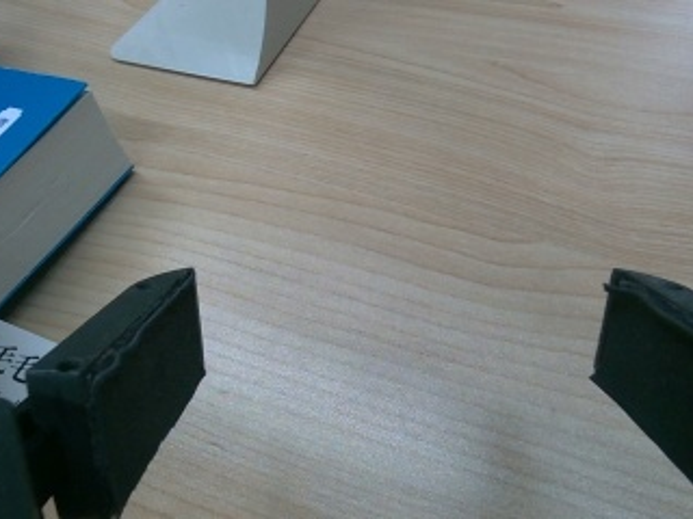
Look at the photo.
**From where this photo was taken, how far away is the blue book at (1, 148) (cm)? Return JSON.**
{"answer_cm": 13.9}

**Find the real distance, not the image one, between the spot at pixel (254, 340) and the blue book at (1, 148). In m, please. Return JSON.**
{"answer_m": 0.093}

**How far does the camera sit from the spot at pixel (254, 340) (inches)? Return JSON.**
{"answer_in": 5.8}

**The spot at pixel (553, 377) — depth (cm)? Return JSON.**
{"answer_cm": 13.5}

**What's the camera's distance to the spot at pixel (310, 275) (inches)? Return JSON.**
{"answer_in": 6.2}

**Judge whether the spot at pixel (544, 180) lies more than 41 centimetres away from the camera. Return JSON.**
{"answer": false}

